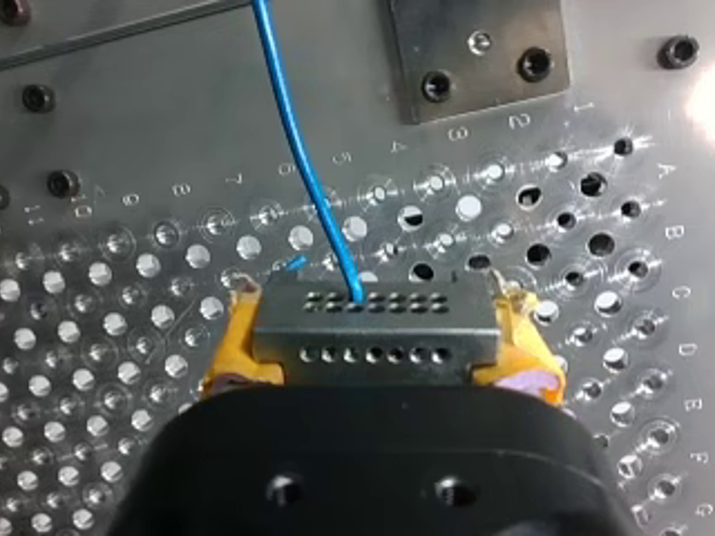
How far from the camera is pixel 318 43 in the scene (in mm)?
223

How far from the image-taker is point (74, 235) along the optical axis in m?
0.256

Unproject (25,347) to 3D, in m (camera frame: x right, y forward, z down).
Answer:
(-0.132, 0.271, 0.032)

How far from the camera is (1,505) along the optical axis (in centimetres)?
29.1

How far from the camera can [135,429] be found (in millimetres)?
270

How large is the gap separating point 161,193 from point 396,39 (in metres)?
0.100

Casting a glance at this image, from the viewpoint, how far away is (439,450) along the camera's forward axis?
77mm

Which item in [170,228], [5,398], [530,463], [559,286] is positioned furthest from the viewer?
[5,398]

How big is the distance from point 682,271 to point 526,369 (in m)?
0.128

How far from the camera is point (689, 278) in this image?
8.58 inches

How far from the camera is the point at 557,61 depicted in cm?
20.6

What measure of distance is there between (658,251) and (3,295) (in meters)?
0.244

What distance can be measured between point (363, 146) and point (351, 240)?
1.29 inches

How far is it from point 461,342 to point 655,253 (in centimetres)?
13.0

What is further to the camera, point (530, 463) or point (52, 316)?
point (52, 316)

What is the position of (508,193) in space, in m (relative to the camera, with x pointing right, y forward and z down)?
(0.050, 0.223, -0.025)

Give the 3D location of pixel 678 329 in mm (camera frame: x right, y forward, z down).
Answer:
(107, 222, 21)

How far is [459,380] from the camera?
0.397 feet

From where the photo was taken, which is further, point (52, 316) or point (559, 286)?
point (52, 316)

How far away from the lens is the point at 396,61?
22.0 cm

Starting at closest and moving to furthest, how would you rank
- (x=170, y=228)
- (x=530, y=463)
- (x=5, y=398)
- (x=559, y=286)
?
(x=530, y=463) → (x=559, y=286) → (x=170, y=228) → (x=5, y=398)

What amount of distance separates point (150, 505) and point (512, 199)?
6.85 inches

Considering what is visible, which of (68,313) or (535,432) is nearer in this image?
(535,432)
